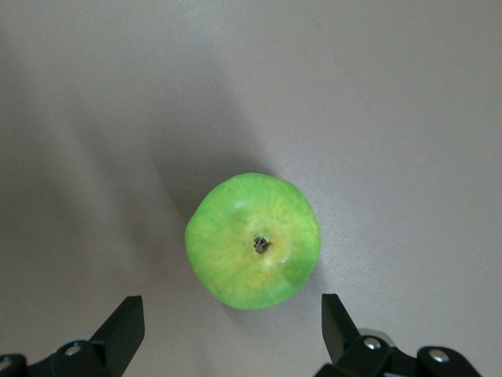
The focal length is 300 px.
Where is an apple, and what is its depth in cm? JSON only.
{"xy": [253, 233], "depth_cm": 15.2}
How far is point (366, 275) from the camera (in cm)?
21.2
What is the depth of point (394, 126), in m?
0.214
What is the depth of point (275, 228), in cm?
15.3
